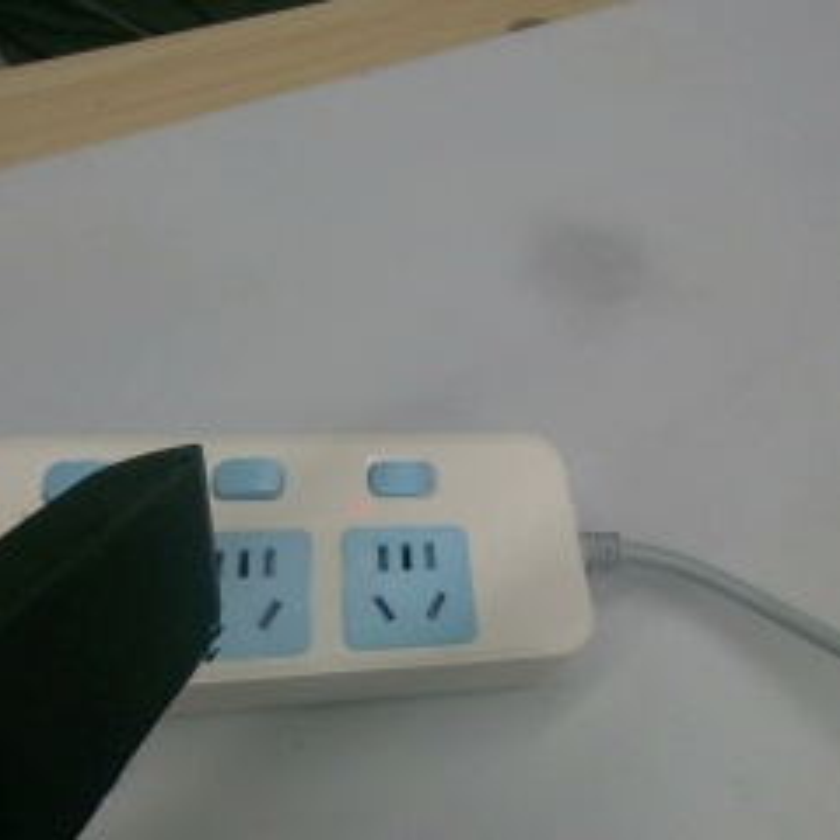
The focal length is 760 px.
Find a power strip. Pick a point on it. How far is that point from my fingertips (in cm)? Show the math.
Where the fingertips would meet: pixel (579, 470), depth: about 11.4 cm
Power strip: pixel (397, 551), depth: about 20.9 cm
Forward = object depth - fingertip depth = 20.9 - 11.4 = 9.5 cm
Right of the fingertips: about -4.2 cm
Down from the fingertips: about 2.8 cm
Total distance = sqrt(forward^2 + right^2 + down^2) = sqrt(9.5^2 + (-4.2)^2 + 2.8^2) = 10.8 cm
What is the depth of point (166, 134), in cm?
32.7
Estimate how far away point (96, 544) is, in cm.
6.6
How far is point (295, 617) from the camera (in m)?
0.19
